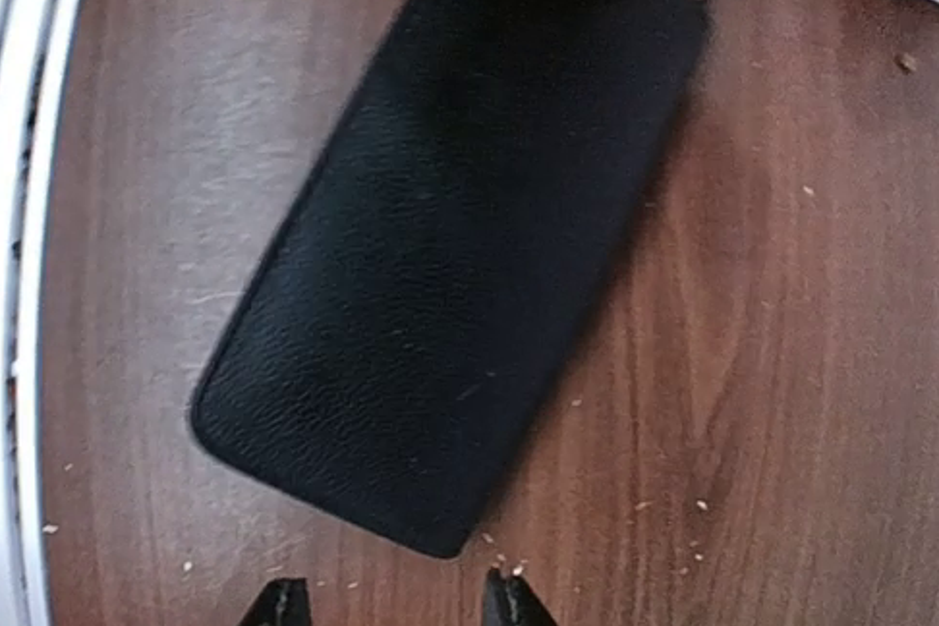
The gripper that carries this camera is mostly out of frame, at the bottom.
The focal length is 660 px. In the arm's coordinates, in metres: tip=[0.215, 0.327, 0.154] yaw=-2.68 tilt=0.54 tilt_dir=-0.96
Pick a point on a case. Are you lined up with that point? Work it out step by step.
Case: pixel (453, 225)
Going straight down, the gripper lands at: (426, 458)
Offset right in the image ≈ 0.011 m
Offset up in the image ≈ 0.081 m
Image right, in the arm's axes = (cos(yaw), sin(yaw)) = (cos(-2.68), sin(-2.68)) = (-0.895, -0.445)
Image up, in the arm's axes = (-sin(yaw), cos(yaw)) = (0.445, -0.895)
Move = offset right × image right + offset up × image up = 0.011 × (-0.895, -0.445) + 0.081 × (0.445, -0.895) = (0.026, -0.077) m
Target = tip + move = (0.215, 0.327) + (0.026, -0.077) = (0.241, 0.250) m
Distance to move = √(0.026² + (-0.077)²) = 0.081 m
Lined up (within 0.02 m)? 0.081 ≥ 0.02, so no
